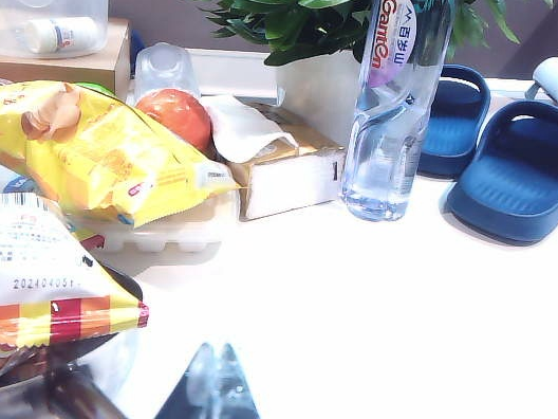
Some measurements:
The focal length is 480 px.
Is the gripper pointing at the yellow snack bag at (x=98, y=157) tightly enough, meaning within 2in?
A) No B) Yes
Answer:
A
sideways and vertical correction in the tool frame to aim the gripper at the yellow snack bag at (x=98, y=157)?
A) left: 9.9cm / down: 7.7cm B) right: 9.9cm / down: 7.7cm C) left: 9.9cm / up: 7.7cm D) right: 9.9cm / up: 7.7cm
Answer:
A
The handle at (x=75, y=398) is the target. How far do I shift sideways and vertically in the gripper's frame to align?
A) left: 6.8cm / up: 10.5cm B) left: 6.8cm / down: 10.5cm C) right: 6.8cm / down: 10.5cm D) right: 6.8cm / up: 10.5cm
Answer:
B
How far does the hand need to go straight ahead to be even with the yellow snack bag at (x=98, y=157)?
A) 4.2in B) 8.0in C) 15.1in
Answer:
B
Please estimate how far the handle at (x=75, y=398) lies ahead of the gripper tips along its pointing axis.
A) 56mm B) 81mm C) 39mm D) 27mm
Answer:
A
